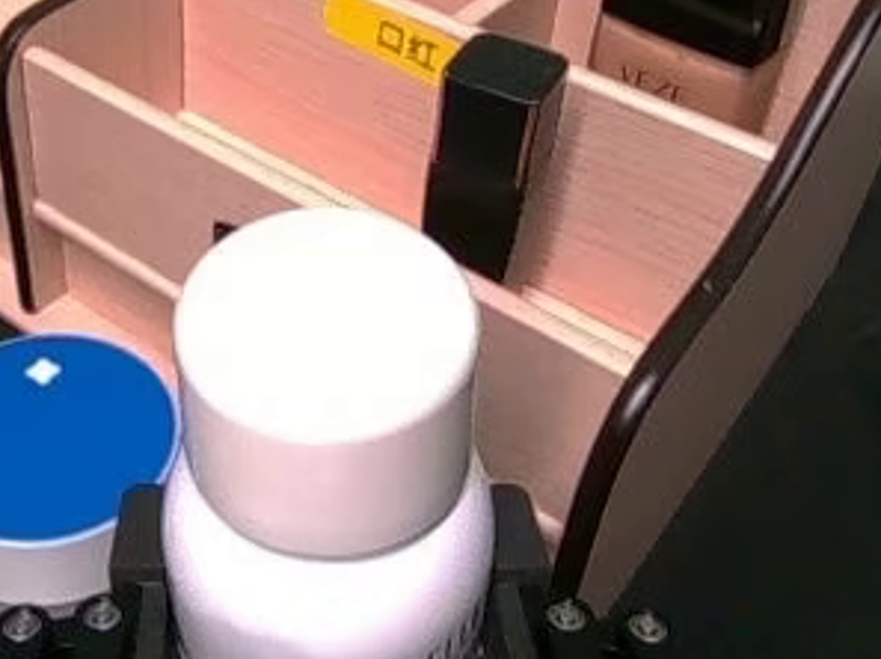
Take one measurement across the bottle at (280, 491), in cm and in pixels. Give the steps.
Actual size ≈ 3.9 cm
Endpoints: (168, 496), (488, 483)
Apparent size = √((488 - 168)² + (496 - 483)²) = 320 px
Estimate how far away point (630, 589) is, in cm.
26.5
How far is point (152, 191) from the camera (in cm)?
26.8
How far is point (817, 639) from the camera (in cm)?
25.5
